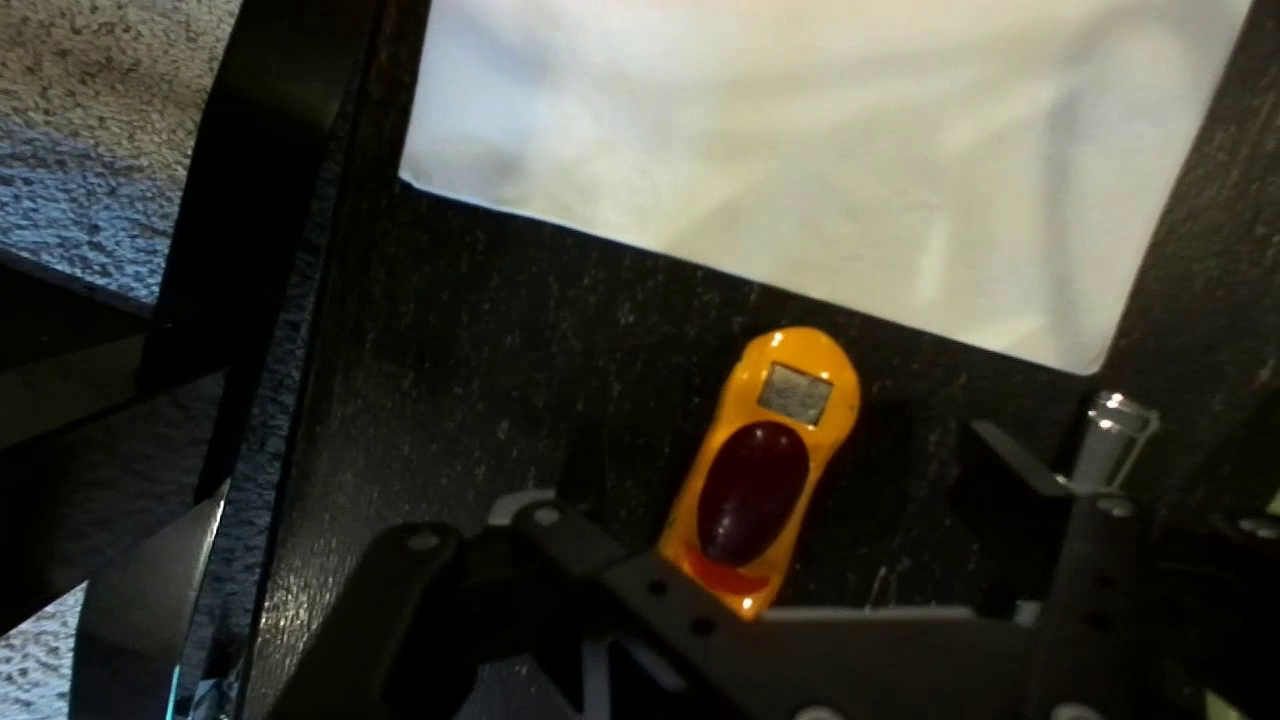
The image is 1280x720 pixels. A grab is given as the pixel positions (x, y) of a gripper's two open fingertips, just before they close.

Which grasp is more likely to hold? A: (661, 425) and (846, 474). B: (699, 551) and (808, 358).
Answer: A

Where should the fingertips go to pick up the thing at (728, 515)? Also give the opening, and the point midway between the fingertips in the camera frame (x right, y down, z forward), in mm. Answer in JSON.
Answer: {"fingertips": [[657, 408], [853, 483]], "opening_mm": 51, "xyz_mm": [26, 19, 173]}

